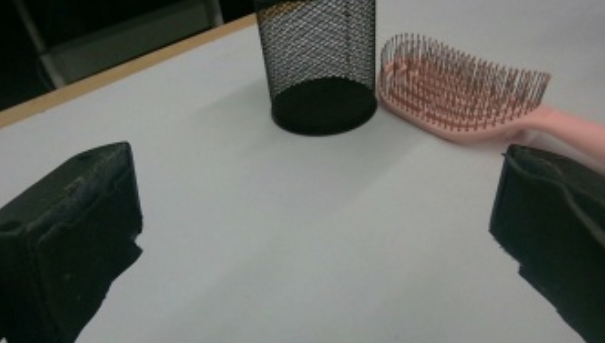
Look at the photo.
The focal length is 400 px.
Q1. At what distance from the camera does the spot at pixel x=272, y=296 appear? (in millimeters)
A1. 183mm.

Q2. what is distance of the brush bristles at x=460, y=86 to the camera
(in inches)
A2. 11.5in.

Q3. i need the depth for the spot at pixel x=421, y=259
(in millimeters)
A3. 192mm.

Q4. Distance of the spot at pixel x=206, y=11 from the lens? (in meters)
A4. 1.826m.

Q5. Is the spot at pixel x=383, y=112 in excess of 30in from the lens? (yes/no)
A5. No.

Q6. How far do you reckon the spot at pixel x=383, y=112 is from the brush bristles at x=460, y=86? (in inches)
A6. 2.2in.

